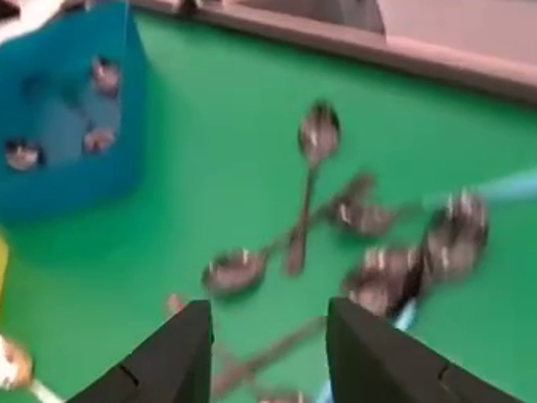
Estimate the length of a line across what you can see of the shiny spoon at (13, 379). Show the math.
Physical span ≈ 3.3 cm
Endpoints: (4, 389), (32, 361)
Span in the image = sqrt((32 - 4)^2 + (389 - 361)^2) = 40 px
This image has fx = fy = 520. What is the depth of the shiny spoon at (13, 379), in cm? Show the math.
Distance from the camera = focal length * physical span / span in the image = 520 * 3.3 / 40 = 42.9 cm
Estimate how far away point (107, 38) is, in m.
0.643
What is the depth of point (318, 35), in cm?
55.5
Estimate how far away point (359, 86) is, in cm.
51.5
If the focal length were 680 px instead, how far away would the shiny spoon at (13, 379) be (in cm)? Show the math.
Distance from the camera = focal length * physical span / span in the image = 680 * 3.3 / 40 = 56.1 cm
